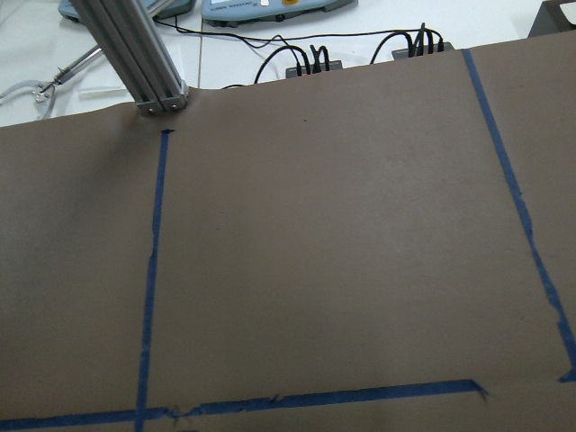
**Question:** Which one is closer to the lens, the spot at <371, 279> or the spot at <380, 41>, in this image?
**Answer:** The spot at <371, 279>.

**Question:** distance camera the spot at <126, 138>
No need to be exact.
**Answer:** 55 centimetres.

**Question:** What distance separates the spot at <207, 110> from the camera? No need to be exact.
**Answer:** 55 centimetres.

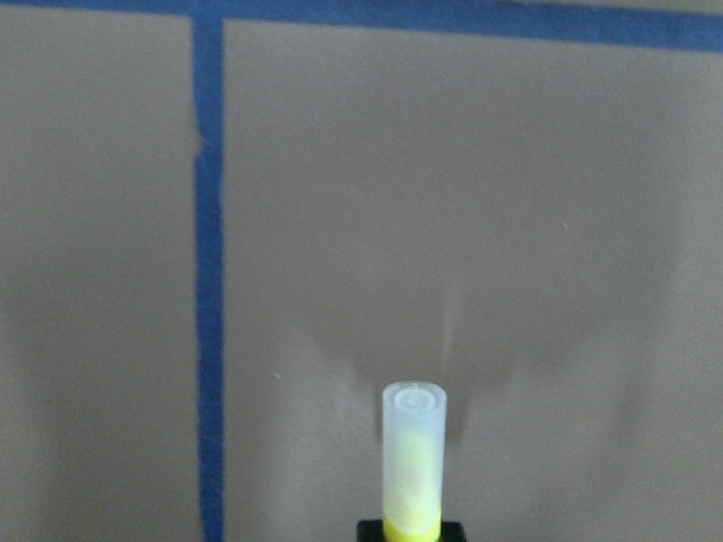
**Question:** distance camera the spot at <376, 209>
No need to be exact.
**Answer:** 17 centimetres.

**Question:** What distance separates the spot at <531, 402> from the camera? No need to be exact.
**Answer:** 18 centimetres.

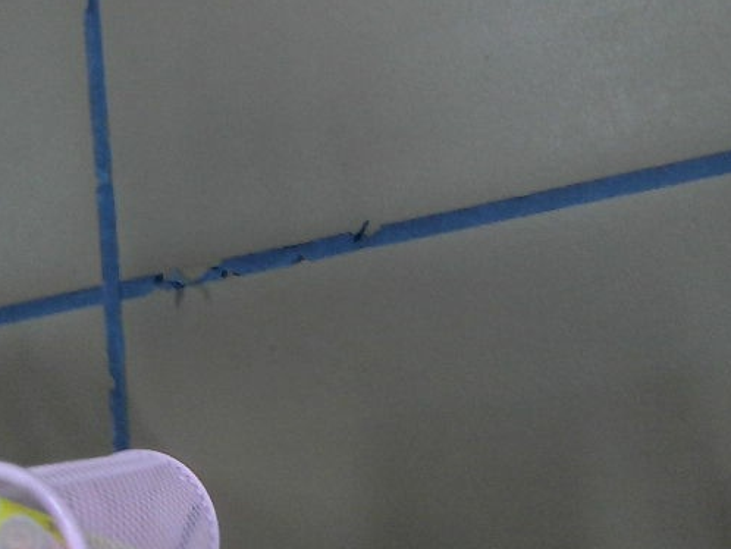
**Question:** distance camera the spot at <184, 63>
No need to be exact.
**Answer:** 36 centimetres.

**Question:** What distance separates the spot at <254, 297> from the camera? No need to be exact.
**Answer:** 33 centimetres.

